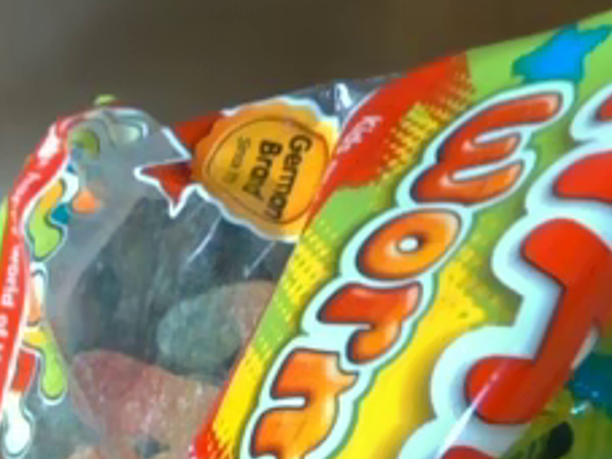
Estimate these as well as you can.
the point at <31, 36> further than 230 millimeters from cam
Yes.
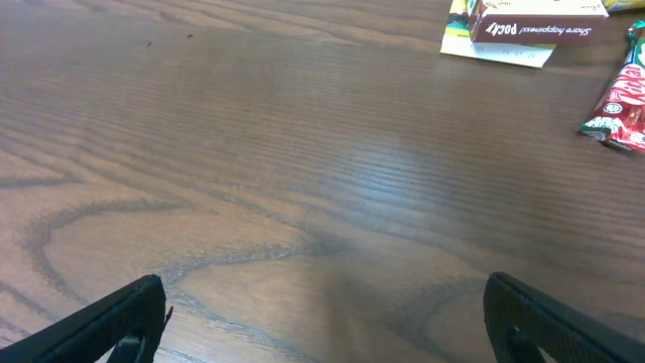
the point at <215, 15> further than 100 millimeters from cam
Yes.
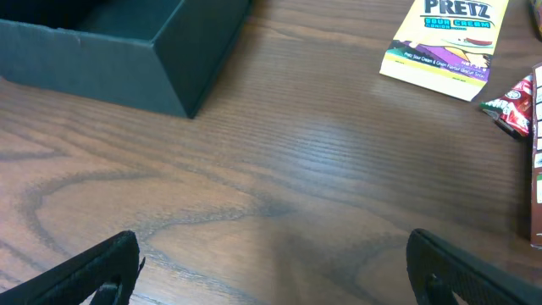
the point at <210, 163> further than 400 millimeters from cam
No.
